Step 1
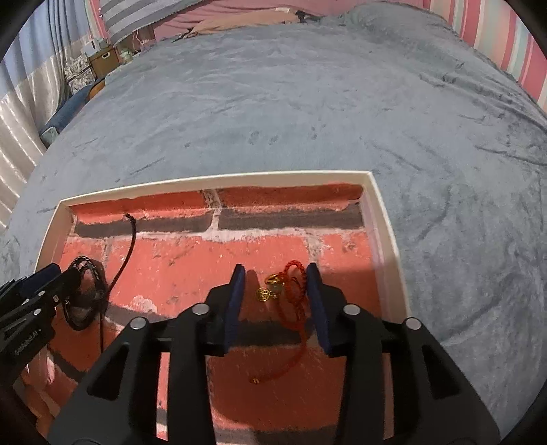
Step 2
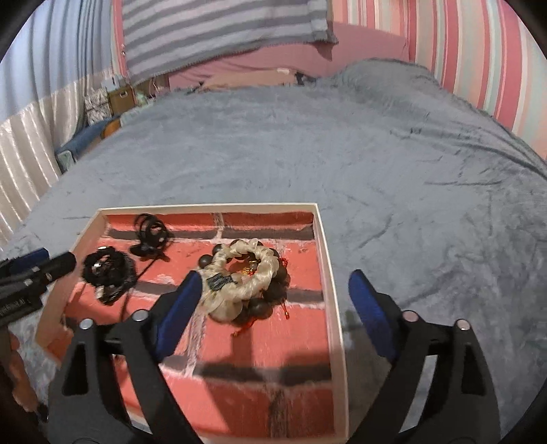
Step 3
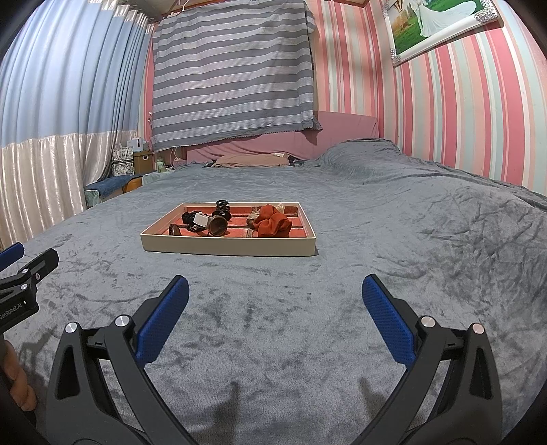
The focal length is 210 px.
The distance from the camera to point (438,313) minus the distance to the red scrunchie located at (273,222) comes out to -18 cm.
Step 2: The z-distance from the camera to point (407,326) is 6 cm.
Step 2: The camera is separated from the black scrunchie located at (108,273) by 18 cm.
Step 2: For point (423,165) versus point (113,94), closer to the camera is point (423,165).
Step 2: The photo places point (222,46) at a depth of 116 cm.
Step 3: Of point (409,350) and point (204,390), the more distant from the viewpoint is point (204,390).
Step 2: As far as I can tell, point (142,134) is 61 cm from the camera.
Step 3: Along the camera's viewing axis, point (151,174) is 188 cm out.
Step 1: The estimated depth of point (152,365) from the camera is 5 cm.
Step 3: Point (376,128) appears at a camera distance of 189 cm.
